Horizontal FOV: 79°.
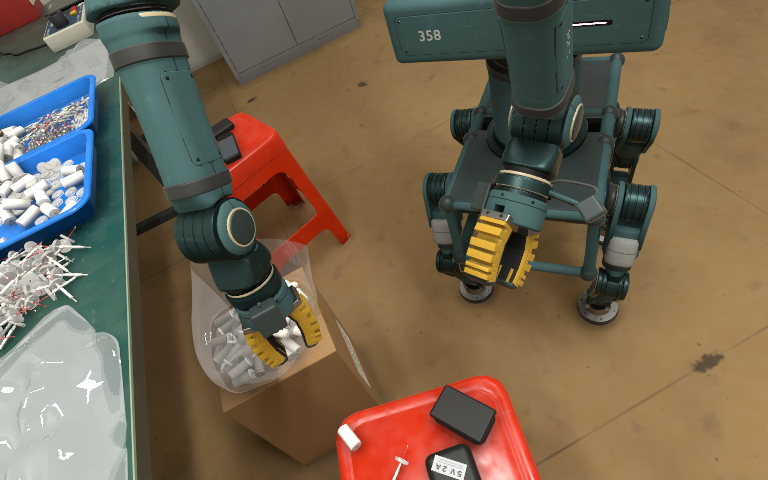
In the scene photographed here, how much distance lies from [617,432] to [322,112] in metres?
1.707

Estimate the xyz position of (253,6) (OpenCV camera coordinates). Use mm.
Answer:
(-644, -1153, 2297)

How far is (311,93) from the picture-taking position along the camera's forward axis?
7.467ft

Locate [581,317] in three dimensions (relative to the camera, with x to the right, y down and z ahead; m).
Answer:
(0.509, 0.200, 1.199)

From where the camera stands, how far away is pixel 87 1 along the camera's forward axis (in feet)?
1.396

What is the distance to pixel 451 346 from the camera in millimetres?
1250

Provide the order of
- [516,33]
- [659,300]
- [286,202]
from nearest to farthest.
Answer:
[516,33], [659,300], [286,202]

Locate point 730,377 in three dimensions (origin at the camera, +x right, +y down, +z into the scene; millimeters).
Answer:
(765, 304, 1027)

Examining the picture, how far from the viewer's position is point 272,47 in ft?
8.064

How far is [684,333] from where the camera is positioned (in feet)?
3.643

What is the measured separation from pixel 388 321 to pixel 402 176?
604 mm

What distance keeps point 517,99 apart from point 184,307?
1442 millimetres

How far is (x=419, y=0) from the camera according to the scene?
26.31 inches

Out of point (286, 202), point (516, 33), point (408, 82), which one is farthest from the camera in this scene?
point (408, 82)

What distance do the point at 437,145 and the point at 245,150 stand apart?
30.81 inches

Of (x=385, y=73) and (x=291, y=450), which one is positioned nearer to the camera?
(x=291, y=450)

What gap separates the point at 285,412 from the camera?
0.944m

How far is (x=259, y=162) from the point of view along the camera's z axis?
128.1 centimetres

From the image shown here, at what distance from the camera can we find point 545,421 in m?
1.072

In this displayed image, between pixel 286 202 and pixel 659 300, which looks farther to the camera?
pixel 286 202

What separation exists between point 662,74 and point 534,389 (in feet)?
4.237

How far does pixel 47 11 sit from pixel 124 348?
158.1 centimetres

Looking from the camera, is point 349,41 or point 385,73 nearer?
point 385,73
